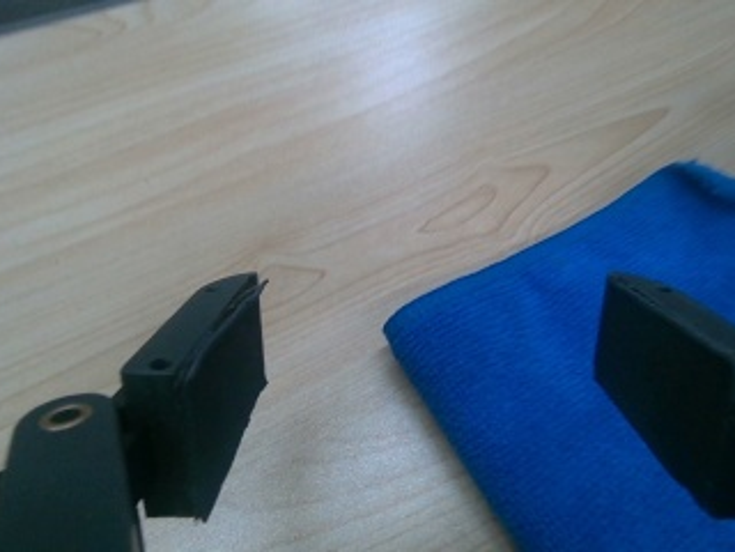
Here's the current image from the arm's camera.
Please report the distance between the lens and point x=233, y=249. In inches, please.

Maybe 6.8 inches.

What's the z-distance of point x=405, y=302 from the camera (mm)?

I'd estimate 164 millimeters.

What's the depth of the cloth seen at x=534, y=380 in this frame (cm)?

Roughly 13.5 centimeters from the viewpoint.

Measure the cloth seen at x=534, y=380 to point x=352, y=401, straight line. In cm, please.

Approximately 5.2 centimeters.

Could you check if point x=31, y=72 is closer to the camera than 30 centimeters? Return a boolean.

True

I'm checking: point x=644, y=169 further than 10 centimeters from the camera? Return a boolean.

True

